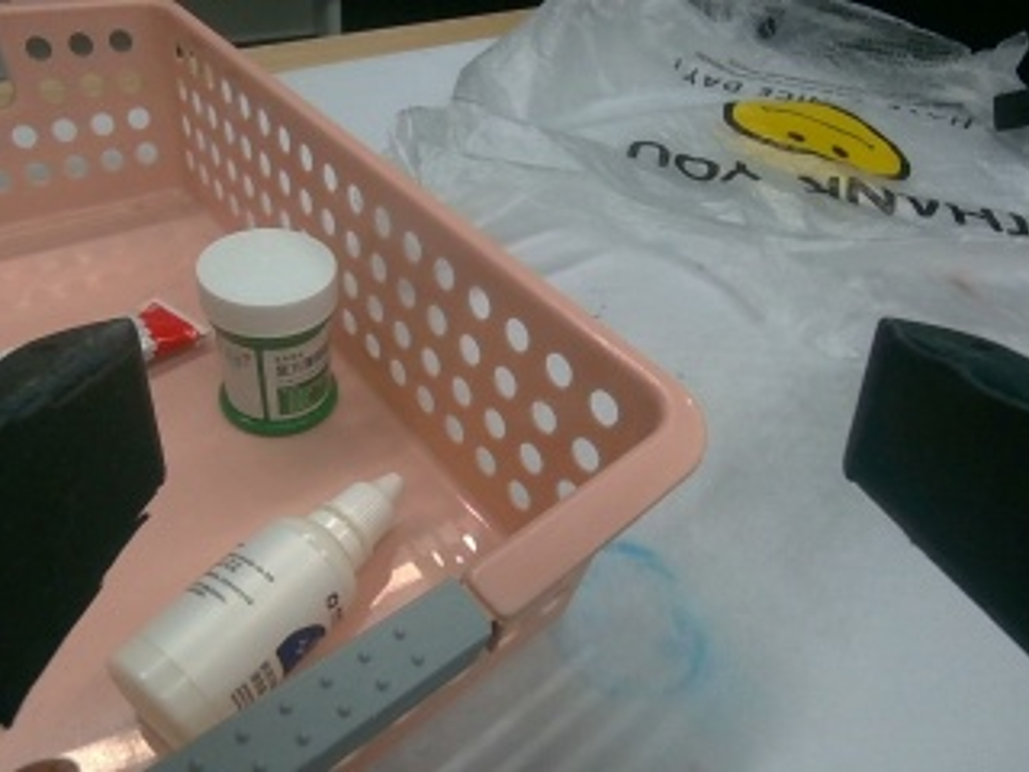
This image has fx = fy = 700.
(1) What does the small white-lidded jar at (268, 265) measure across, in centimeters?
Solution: 3 cm
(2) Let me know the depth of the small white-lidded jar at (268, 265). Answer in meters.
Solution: 0.20 m
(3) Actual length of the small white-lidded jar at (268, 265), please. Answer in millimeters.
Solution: 64 mm
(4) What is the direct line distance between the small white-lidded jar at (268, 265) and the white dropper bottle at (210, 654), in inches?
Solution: 4 in
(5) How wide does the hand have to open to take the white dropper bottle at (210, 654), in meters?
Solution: 0.03 m
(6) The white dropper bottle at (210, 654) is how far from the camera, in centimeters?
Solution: 15 cm
